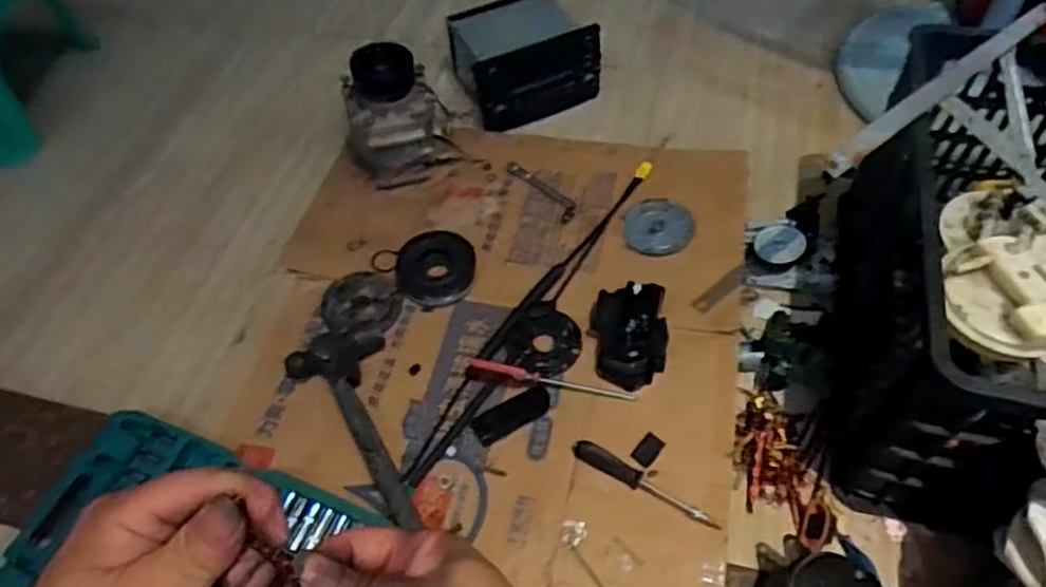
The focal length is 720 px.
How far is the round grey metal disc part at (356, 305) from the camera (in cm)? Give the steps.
Edges: (320, 301), (403, 301)
Real span ≈ 10.9 cm
Apparent span = 403 − 320 = 83 px
Depth = focal length × real span / apparent span = 720 × 10.9 / 83 = 94.6 cm
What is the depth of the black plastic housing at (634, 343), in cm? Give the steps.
Edges: (630, 281), (630, 391)
Real span ≈ 13.5 cm
Apparent span = 391 − 281 = 110 px
Depth = focal length × real span / apparent span = 720 × 13.5 / 110 = 88.4 cm
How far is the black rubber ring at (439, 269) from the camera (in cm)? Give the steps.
Edges: (393, 269), (475, 269)
Real span ≈ 11.1 cm
Apparent span = 475 − 393 = 82 px
Depth = focal length × real span / apparent span = 720 × 11.1 / 82 = 97.5 cm
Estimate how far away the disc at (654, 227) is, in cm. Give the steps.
Edges: (622, 227), (695, 227)
Real span ≈ 10.3 cm
Apparent span = 695 − 622 = 73 px
Depth = focal length × real span / apparent span = 720 × 10.3 / 73 = 101.6 cm
